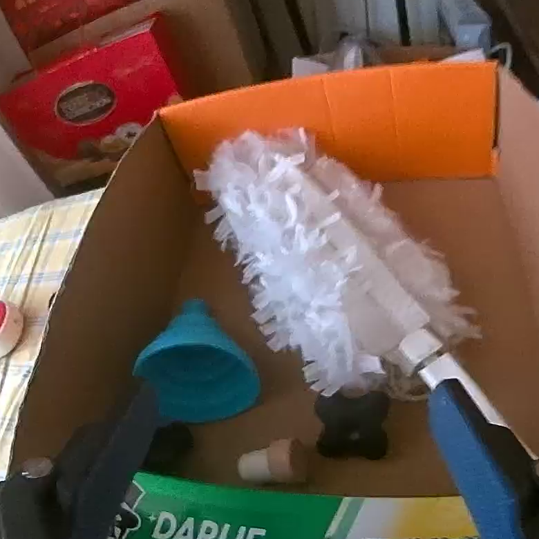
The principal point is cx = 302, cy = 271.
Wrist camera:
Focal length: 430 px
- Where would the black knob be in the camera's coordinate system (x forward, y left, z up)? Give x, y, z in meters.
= (0.192, -0.027, -0.076)
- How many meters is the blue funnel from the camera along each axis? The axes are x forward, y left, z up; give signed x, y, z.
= (0.234, 0.054, -0.064)
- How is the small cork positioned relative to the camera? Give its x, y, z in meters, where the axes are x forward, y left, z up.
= (0.192, 0.011, -0.094)
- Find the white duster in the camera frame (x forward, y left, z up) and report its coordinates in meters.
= (0.199, -0.017, -0.006)
